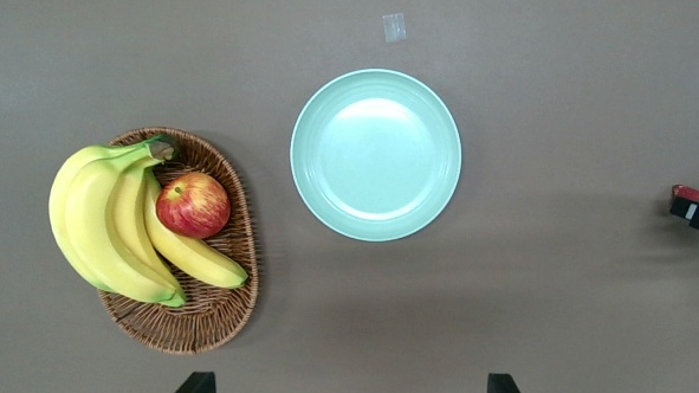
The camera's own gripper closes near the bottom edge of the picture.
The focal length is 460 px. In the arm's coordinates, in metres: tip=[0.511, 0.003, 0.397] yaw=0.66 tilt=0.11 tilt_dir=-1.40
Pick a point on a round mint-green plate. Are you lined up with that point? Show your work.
Round mint-green plate: at (374, 152)
Going straight down, the gripper lands at: (390, 201)
Gap right in the image: about -0.019 m
Gap up in the image: about 0.059 m
Image right, in the arm's axes = (cos(yaw), sin(yaw)) = (cos(0.66), sin(0.66)) = (0.790, 0.613)
Image up, in the arm's axes = (-sin(yaw), cos(yaw)) = (-0.613, 0.790)
Move = gap right * image right + gap up * image up = -0.019 * (0.790, 0.613) + 0.059 * (-0.613, 0.790) = (-0.051, 0.035) m
New position = tip + move = (0.511, 0.003) + (-0.051, 0.035) = (0.460, 0.038) m
Distance to move = sqrt((-0.051)^2 + 0.035^2) = 0.062 m
Lined up (within 0.02 m)? 0.062 >= 0.02, so no
